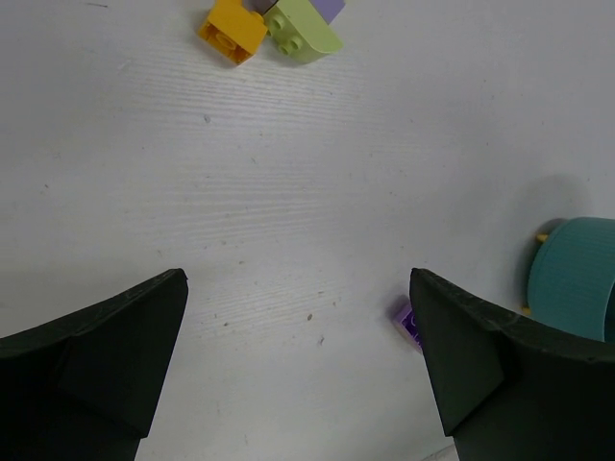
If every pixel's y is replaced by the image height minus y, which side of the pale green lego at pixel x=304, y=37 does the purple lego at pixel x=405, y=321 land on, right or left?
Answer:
right
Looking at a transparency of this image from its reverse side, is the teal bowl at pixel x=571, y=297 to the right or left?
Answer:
left
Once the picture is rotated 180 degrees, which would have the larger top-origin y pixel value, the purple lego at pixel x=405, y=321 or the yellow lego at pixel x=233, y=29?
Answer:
the yellow lego
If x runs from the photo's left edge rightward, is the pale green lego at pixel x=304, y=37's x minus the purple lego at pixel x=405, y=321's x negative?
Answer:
yes
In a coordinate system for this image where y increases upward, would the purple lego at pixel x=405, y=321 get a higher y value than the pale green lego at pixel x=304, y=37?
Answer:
no
